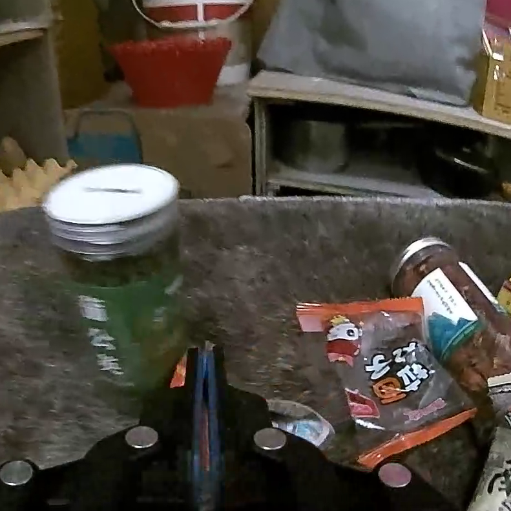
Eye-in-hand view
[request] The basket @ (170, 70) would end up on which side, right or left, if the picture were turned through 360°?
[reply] Left.
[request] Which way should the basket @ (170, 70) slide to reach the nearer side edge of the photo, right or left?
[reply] Left.
